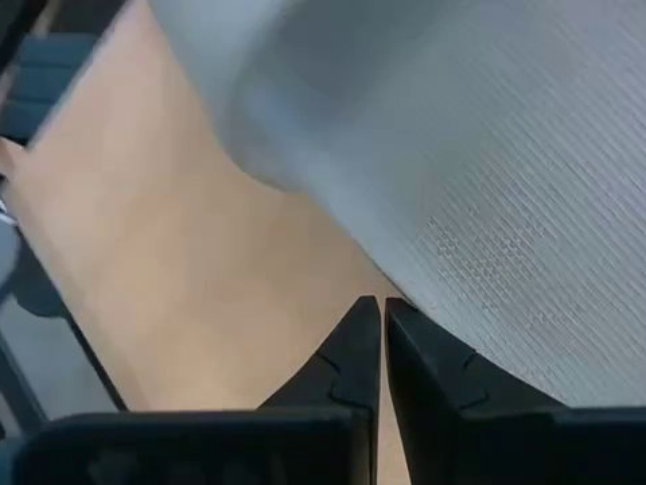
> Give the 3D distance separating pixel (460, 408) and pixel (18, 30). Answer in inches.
Just about 19.6in.
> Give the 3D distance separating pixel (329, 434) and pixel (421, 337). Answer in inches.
Just about 1.9in.
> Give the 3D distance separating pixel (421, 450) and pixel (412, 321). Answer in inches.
Just about 1.0in.
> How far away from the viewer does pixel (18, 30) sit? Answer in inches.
I'd estimate 15.9in.
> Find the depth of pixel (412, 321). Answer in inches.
About 3.5in.
